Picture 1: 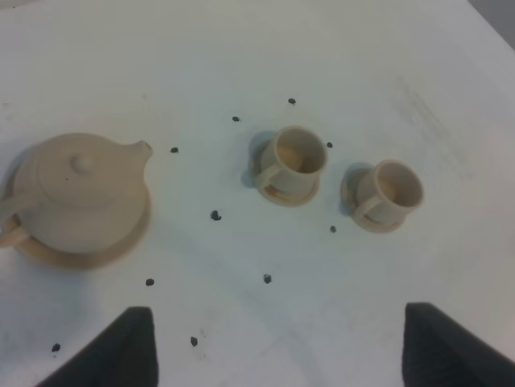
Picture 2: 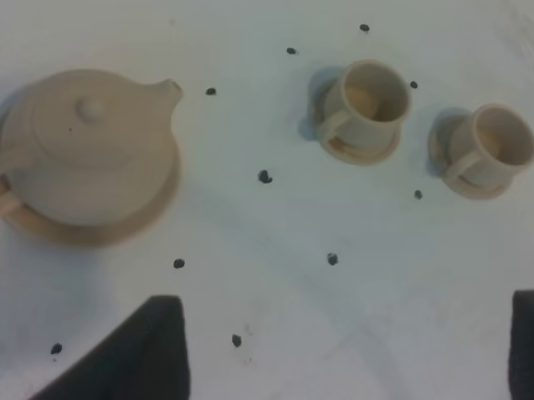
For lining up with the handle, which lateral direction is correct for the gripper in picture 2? right
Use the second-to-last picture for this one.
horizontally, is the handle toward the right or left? right
